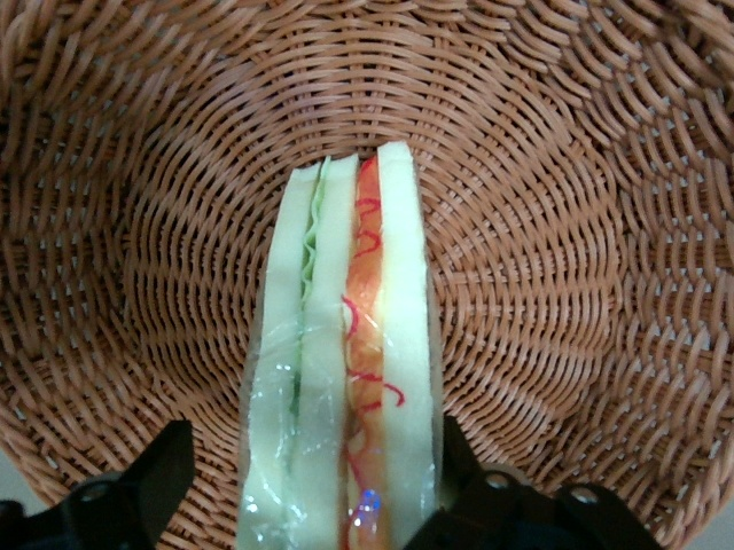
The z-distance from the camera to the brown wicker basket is 7in.
